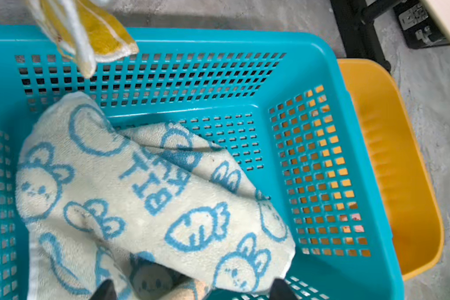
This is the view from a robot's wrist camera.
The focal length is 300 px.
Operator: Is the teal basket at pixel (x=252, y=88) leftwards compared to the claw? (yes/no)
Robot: no
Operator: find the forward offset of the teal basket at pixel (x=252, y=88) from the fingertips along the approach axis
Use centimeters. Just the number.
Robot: 27.5
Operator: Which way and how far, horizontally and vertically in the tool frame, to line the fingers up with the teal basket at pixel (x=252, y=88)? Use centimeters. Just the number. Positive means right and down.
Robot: [7.2, 4.2]
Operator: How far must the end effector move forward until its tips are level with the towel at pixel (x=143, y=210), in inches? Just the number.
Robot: 5.1
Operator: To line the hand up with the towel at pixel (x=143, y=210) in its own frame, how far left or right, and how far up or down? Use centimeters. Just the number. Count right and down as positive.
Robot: [-4.1, 8.7]
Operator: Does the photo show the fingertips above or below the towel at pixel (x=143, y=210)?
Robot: below
